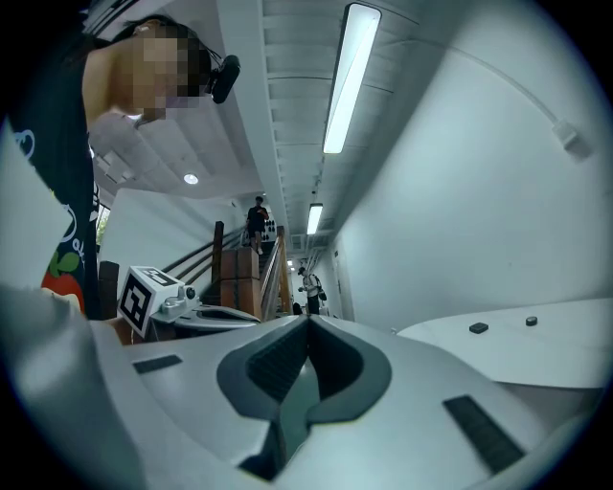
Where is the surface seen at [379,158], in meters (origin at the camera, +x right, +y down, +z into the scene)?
(0.776, -0.966, 1.385)

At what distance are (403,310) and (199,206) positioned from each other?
3575mm

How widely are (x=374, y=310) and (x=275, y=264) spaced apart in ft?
4.959

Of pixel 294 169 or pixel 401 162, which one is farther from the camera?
pixel 294 169

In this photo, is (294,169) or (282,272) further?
(282,272)

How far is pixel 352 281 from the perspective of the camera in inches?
102.77

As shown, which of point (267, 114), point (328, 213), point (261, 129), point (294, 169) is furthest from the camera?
point (328, 213)

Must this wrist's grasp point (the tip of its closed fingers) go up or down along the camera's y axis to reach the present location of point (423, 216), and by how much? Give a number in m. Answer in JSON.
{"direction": "up", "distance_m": 0.274}

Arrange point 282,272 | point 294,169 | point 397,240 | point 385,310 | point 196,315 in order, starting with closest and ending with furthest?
point 196,315 → point 397,240 → point 385,310 → point 294,169 → point 282,272

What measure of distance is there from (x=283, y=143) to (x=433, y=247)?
69.41 inches

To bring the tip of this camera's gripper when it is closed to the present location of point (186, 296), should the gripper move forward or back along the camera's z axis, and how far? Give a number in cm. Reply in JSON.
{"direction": "forward", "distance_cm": 6.5}

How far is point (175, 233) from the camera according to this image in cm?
169.1

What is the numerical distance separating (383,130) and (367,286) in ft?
6.614

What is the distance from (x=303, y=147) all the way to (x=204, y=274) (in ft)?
8.435

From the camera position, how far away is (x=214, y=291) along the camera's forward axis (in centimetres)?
223.5

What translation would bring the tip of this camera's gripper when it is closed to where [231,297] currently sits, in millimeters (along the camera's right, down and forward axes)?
(-355, 188, 494)

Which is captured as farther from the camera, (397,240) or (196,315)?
(397,240)

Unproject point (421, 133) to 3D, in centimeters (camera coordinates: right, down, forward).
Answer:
(84.4, -84.3, 76.7)

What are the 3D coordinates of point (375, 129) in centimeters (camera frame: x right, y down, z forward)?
(74.9, -131.2, 130.8)

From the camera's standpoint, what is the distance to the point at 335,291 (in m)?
3.879

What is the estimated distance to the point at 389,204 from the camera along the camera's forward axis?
1.373 metres

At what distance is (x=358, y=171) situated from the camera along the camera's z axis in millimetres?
1927

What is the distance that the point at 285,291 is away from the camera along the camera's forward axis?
2.555 m

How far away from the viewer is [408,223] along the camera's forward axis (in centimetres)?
113.6

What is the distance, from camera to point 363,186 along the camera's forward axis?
6.106ft

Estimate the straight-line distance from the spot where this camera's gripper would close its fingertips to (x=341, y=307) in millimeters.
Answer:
3726

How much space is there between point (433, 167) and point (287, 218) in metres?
2.714
